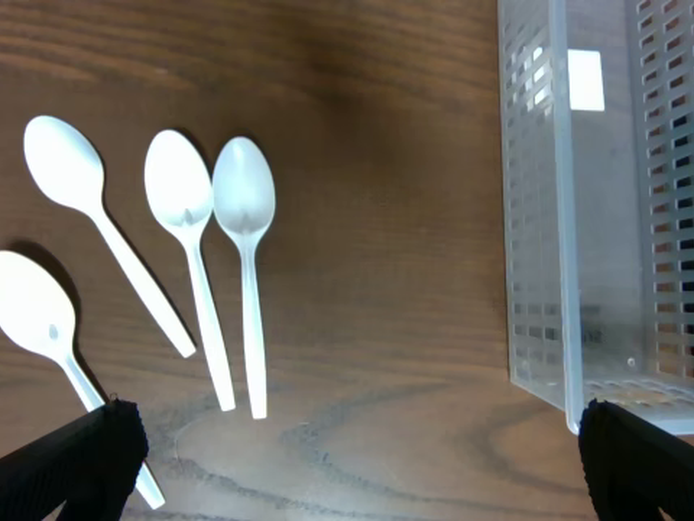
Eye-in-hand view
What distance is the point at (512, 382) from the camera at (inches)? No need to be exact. 12 inches
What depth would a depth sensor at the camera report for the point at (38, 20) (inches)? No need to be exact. 11 inches
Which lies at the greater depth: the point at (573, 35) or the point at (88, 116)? the point at (573, 35)
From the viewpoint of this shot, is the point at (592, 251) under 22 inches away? yes
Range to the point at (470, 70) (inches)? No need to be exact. 13 inches
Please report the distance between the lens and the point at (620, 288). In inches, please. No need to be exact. 13 inches
